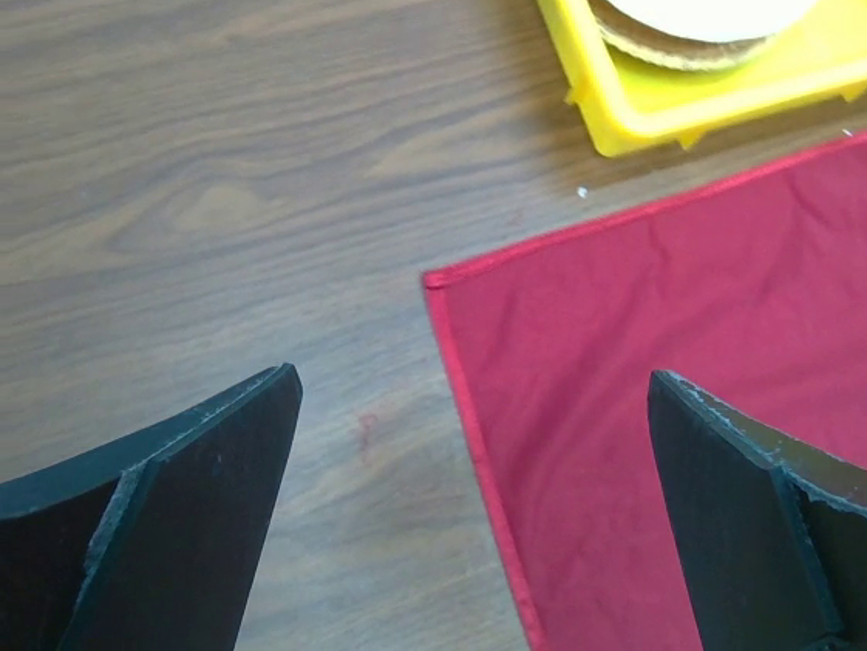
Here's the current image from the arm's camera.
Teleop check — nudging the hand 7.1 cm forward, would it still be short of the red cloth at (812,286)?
Yes.

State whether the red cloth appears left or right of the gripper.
right

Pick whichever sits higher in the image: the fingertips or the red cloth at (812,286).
The red cloth at (812,286).

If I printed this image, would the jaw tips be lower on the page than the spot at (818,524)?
No.

